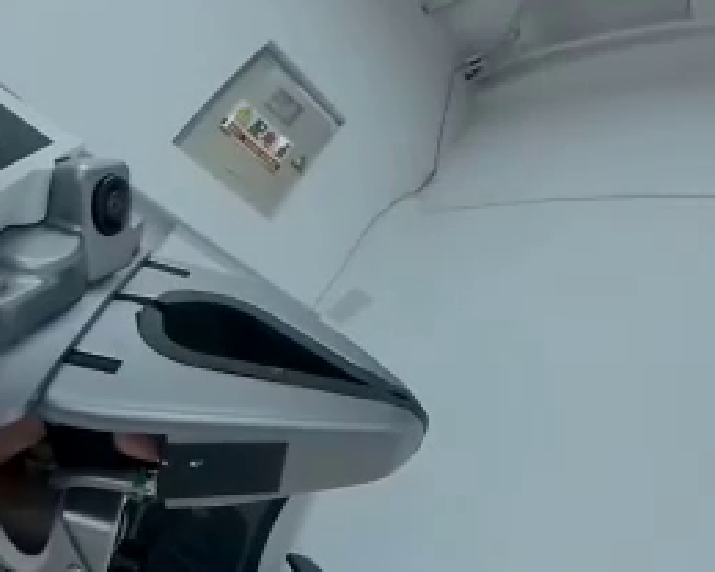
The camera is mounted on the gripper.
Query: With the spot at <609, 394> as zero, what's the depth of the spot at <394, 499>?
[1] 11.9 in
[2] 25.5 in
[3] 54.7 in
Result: [1]
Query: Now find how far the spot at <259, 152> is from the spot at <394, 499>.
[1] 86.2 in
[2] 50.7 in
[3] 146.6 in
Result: [2]
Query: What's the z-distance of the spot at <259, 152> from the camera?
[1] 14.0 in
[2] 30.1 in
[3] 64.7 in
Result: [3]
